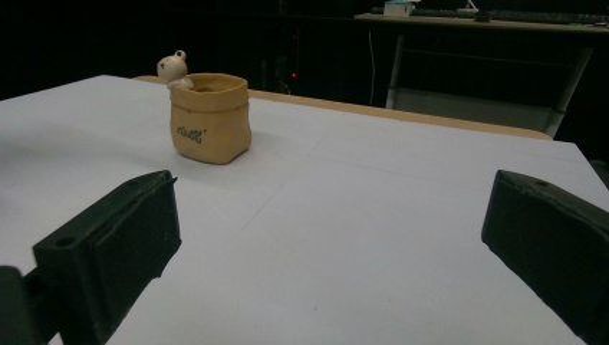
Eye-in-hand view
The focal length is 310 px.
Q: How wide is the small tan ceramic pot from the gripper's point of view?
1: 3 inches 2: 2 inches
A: 1
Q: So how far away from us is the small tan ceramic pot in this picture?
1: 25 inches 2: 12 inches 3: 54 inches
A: 2
